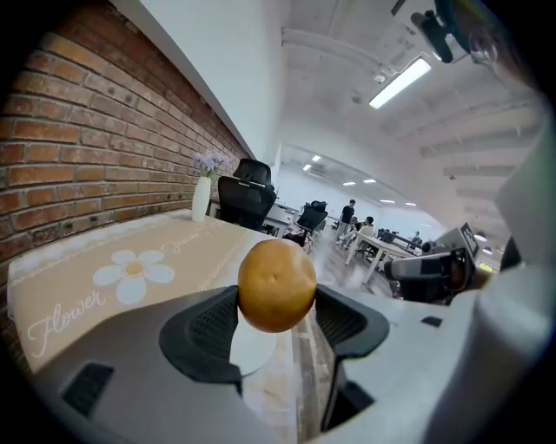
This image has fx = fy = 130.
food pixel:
(x=275, y=284)
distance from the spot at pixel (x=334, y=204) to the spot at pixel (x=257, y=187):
4.74 m.
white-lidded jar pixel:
Can't see any white-lidded jar.
